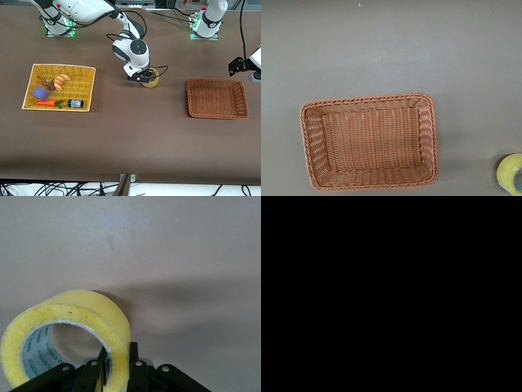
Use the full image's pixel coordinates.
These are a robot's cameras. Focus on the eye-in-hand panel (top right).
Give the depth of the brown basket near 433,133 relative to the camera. Around 19.5 in.
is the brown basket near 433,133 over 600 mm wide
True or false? False.
